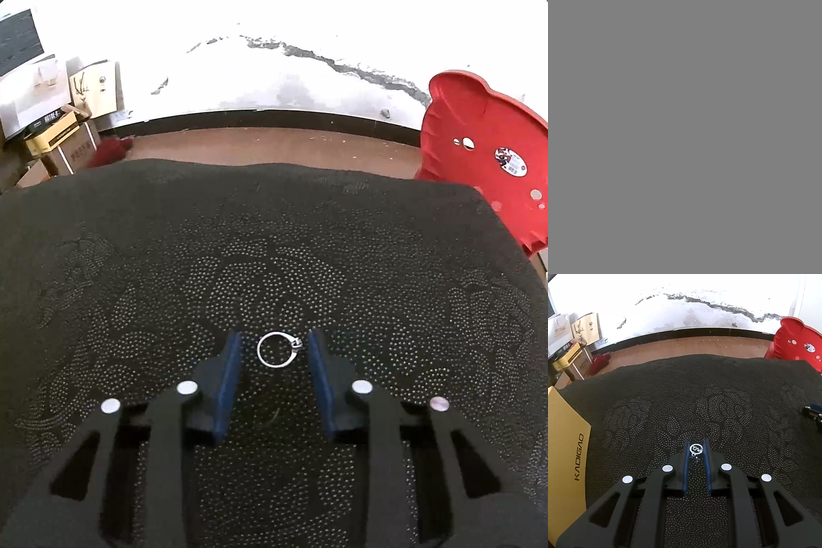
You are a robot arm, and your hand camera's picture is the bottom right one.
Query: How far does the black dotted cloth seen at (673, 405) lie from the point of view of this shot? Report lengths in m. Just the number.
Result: 0.202
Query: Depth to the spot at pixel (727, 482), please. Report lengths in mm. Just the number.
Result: 68
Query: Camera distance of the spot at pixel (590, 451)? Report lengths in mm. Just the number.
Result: 164
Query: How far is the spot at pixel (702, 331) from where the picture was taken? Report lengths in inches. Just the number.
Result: 47.2
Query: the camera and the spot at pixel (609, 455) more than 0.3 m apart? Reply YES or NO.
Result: NO
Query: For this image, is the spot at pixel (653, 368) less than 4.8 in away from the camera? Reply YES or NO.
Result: NO
